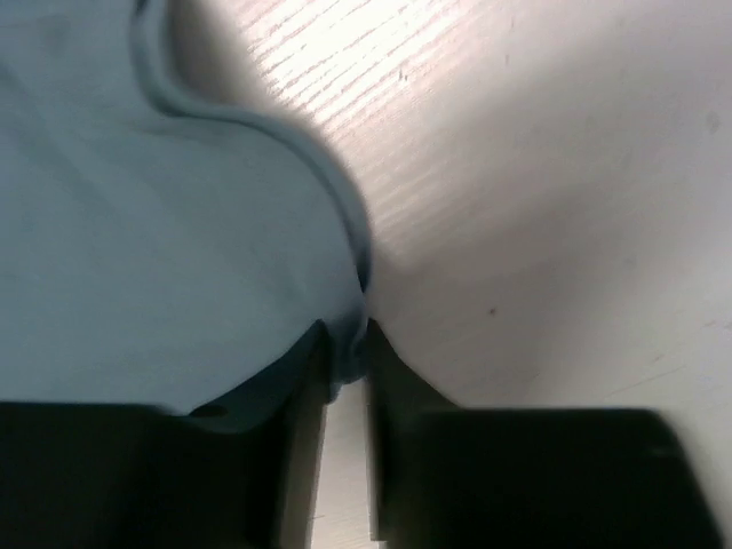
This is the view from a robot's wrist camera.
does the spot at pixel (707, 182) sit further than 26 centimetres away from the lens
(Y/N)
N.
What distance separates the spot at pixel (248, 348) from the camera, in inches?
6.1 inches.
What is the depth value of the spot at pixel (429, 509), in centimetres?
3.1 centimetres.
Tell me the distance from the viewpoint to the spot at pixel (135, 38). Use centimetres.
11.7 centimetres.
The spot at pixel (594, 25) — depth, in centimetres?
10.8 centimetres.
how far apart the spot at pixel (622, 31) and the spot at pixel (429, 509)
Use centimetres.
12.3 centimetres.
